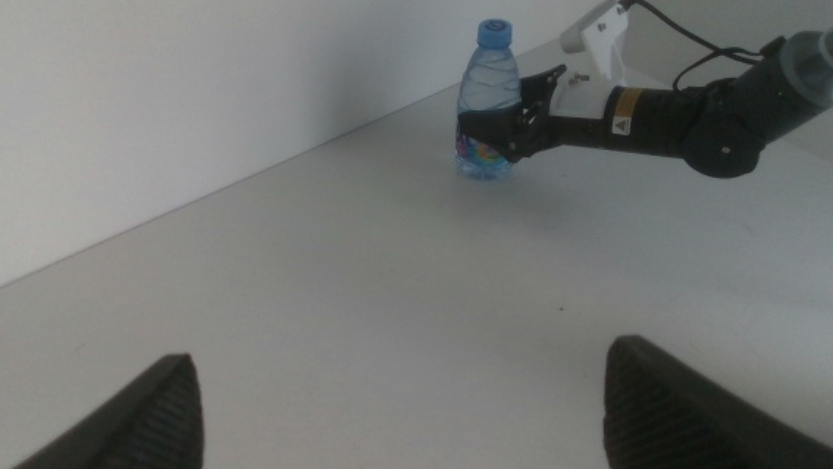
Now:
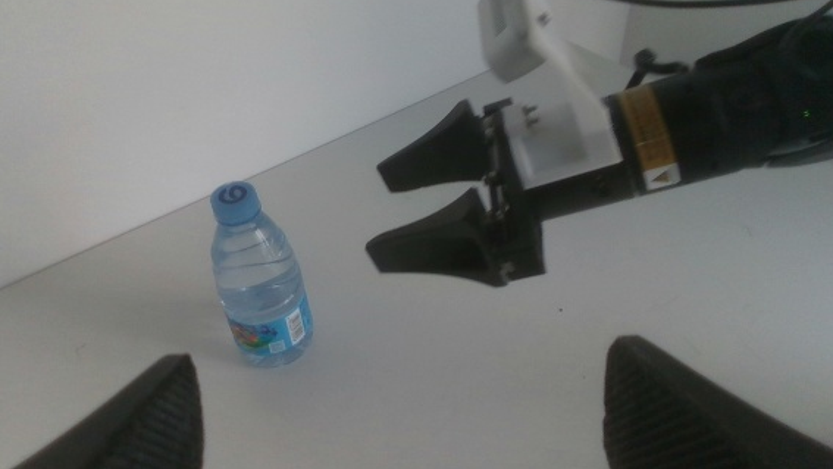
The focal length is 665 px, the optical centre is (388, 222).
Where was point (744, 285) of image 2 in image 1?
[745, 285]
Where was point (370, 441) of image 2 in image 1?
[370, 440]
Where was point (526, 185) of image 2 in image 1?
moved
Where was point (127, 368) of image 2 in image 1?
[127, 367]
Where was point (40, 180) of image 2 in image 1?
[40, 179]
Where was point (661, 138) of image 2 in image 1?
moved
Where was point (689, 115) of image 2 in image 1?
moved
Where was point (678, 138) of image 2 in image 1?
moved
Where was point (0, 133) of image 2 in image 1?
[1, 132]
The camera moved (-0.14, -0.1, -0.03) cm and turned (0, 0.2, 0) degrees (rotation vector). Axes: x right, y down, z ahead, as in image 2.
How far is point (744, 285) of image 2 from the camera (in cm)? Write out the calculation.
In image 1: (745, 285)
Lens distortion: small
Corrected for the turn = (745, 285) rotated by (0, -0.2, 0) degrees = (742, 285)
Parallax in x = 742 - 744 = -2 px, too small to triangulate
Estimated depth ≈ 59.3 cm
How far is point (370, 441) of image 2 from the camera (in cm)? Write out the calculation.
In image 1: (370, 440)
Lens distortion: small
Corrected for the turn = (370, 440) rotated by (0, -0.2, 0) degrees = (368, 440)
Parallax in x = 368 - 370 = -2 px, too small to triangulate
Estimated depth ≈ 50.5 cm
